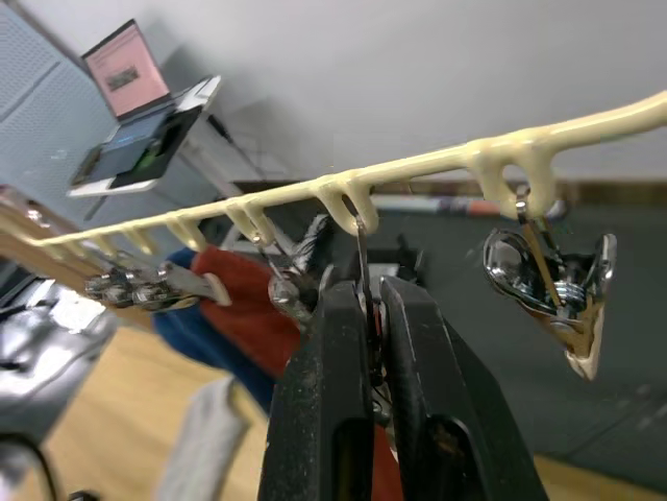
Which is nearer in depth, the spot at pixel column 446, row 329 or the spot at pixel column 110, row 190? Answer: the spot at pixel column 446, row 329
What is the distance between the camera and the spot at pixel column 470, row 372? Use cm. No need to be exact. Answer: 7 cm
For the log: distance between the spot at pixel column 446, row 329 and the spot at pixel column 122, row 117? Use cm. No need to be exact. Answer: 148 cm
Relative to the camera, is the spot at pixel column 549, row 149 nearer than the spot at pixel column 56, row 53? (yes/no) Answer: yes
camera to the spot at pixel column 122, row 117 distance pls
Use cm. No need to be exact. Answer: 130 cm
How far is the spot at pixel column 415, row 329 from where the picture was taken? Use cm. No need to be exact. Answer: 7 cm
